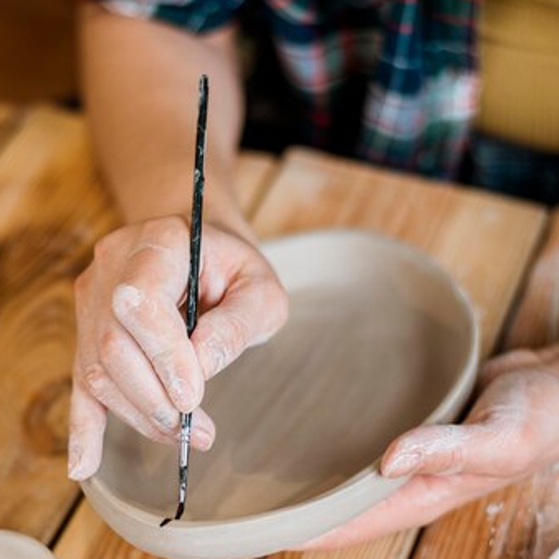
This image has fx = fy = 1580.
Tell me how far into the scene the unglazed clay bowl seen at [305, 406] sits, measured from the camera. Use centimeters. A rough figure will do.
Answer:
66 cm
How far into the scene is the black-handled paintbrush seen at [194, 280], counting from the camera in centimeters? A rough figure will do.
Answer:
60 cm
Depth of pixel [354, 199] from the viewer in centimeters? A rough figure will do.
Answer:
77 cm
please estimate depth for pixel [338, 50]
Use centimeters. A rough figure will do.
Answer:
80 cm
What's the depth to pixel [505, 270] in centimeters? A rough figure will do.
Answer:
73 cm
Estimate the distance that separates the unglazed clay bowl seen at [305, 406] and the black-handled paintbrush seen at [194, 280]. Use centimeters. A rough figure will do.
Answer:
9 cm
